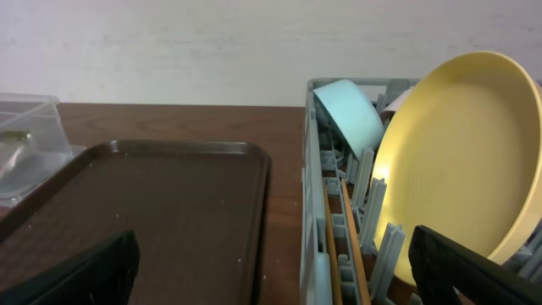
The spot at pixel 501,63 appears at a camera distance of 17.7 centimeters.
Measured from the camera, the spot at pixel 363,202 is 31.3 centimeters away.
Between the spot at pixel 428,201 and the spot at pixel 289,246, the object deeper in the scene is the spot at pixel 289,246.
